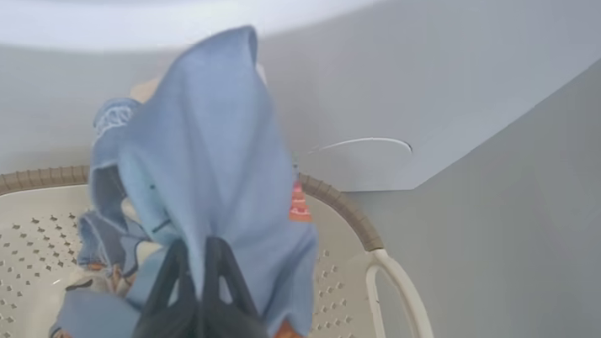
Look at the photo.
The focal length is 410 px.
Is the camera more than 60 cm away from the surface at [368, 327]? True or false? False
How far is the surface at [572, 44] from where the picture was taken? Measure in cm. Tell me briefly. Somewhere near 27.0 cm.
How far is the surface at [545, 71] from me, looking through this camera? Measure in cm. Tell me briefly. It's roughly 29.5 cm from the lens.
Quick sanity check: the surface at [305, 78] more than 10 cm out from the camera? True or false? True
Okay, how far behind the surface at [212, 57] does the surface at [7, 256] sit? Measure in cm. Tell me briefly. Around 15.8 cm deeper.
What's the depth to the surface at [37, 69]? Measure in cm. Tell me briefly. The depth is 19.8 cm.
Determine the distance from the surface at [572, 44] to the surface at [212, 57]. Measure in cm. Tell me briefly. Around 24.3 cm, point to point.
